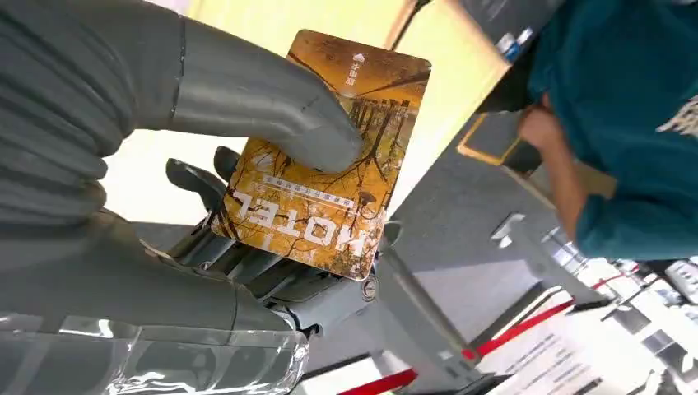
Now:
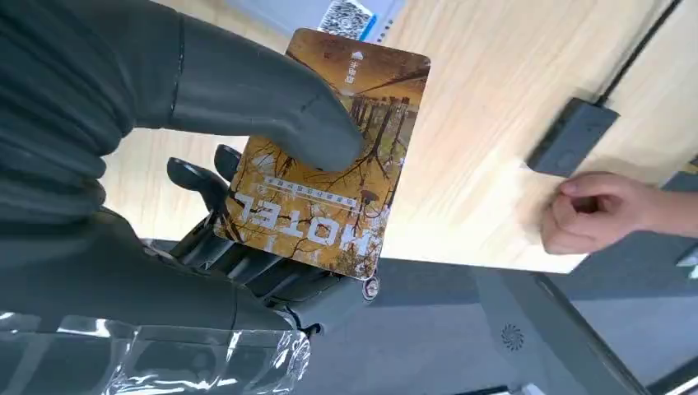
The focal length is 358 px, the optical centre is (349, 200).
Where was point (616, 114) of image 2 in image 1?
hidden
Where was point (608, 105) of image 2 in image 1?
hidden
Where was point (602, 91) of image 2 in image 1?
hidden
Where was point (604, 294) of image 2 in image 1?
[441, 264]
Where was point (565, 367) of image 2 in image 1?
[398, 322]
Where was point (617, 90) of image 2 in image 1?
hidden
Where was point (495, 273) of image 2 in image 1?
hidden
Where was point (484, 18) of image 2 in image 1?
[259, 35]
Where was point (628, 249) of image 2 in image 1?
[456, 226]
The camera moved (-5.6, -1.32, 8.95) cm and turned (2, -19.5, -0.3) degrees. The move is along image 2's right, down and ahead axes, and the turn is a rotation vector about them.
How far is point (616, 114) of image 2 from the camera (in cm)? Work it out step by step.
In image 1: hidden, so can't triangulate
Depth by eye ~ 30.3 cm
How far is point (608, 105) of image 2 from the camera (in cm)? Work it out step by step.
In image 1: hidden, so can't triangulate
Depth by eye ~ 31.1 cm
